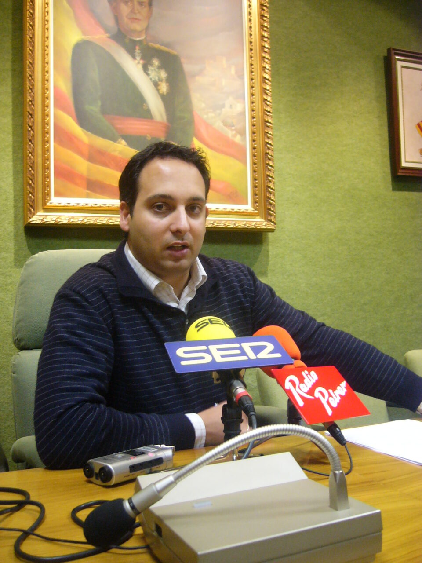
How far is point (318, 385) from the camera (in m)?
1.015
